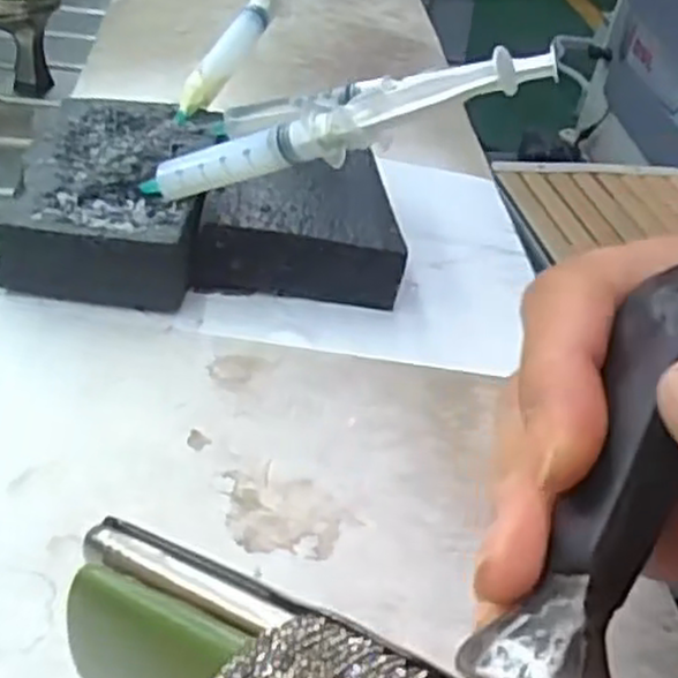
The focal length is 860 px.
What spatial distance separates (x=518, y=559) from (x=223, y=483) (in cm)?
13.9

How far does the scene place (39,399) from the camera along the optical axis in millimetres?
306

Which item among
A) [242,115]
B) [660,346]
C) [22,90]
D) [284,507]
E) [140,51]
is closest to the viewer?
[660,346]

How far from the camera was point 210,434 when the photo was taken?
1.008 ft

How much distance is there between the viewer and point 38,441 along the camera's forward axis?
0.291 m

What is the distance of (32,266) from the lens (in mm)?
339

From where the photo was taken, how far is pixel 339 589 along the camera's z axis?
0.267 m

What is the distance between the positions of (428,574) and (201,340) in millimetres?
128

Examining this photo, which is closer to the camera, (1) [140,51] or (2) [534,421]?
(2) [534,421]

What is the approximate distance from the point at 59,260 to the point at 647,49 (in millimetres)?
1674

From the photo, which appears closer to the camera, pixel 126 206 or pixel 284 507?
pixel 284 507

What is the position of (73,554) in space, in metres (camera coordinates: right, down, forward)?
(-0.079, 0.064, 0.262)

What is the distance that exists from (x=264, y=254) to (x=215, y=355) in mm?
51

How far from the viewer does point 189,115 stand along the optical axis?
1.367 ft

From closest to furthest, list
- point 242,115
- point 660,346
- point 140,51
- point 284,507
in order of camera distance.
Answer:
point 660,346 → point 284,507 → point 242,115 → point 140,51

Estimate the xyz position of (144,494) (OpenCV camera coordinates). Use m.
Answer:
(-0.063, 0.050, 0.283)

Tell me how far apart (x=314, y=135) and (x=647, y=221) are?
36.64 inches

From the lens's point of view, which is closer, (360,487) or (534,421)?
(534,421)

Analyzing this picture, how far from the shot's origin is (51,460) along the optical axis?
0.287 m

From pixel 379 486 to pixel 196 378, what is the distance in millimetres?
80

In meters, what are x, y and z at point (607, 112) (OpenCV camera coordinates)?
(0.621, -0.526, 1.980)

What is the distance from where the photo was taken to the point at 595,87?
2009 mm

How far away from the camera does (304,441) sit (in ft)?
1.026
